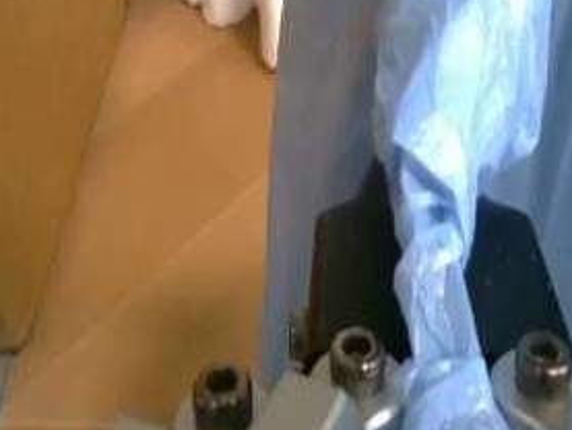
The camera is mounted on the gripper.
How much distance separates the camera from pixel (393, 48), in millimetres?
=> Roughly 97 mm from the viewpoint.
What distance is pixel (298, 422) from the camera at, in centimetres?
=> Depth: 8 cm.
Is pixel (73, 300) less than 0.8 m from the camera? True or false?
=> true
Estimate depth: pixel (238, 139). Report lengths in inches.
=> I'd say 25 in.
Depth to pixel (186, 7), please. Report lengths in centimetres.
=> Close to 71 cm.
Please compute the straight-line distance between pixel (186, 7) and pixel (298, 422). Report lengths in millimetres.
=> Straight line: 666 mm.
